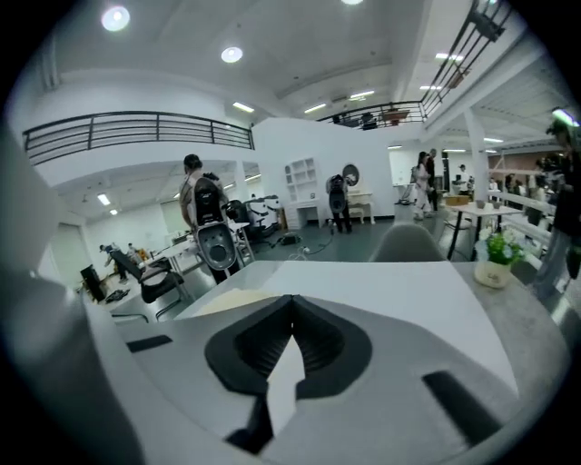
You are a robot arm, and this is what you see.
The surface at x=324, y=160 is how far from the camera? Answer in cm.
344.9 centimeters

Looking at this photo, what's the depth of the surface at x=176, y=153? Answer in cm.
235.2 centimeters

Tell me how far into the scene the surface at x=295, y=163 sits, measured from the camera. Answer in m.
3.741 meters

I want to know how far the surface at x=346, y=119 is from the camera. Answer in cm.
423.4 centimeters

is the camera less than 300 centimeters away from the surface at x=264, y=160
no

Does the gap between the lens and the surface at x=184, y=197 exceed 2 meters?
no

